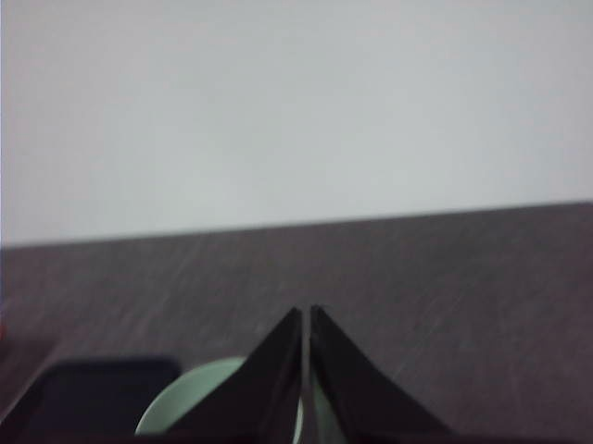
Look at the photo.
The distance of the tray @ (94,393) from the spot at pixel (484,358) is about 416 mm.
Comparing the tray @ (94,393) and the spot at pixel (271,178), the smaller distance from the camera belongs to the tray @ (94,393).
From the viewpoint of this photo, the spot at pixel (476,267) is 588 mm away.
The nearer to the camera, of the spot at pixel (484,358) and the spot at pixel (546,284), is the spot at pixel (484,358).
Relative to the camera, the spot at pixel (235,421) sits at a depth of 70 mm.
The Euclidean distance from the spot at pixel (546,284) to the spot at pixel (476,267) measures 86 mm.
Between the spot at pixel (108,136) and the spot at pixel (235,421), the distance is 733 mm.
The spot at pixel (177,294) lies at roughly 610 mm from the camera.
